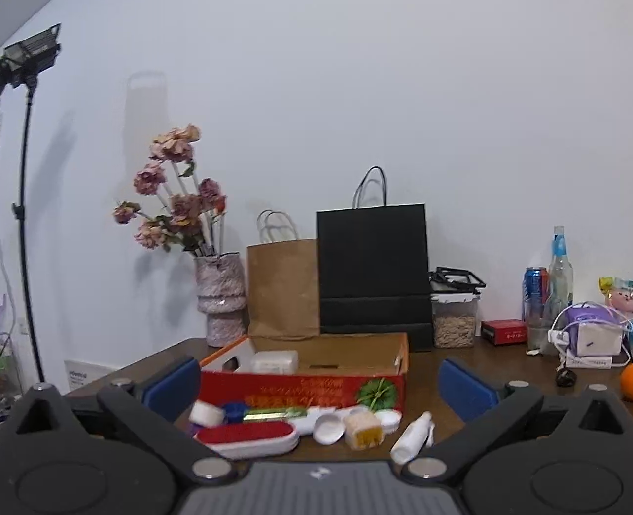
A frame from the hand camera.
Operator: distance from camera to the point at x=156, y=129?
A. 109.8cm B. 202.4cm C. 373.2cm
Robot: A
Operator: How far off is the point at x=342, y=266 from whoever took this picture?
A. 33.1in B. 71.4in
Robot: A
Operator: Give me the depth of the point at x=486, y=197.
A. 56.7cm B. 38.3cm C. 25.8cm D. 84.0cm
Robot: D
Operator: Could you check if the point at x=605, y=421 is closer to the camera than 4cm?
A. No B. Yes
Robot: A
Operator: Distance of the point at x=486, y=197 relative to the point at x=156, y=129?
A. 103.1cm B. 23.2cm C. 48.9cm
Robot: A
